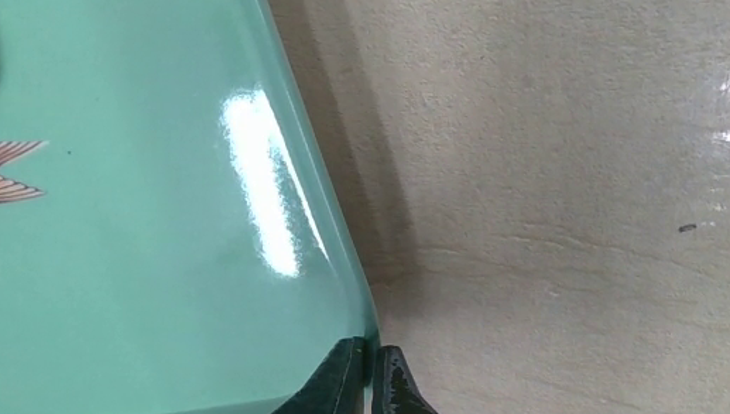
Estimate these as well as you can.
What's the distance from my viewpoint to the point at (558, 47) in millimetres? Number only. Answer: 128
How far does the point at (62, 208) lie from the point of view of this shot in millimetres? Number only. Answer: 159
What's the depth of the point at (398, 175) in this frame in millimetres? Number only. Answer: 146
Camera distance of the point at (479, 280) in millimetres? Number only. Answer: 152
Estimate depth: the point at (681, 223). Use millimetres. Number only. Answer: 136
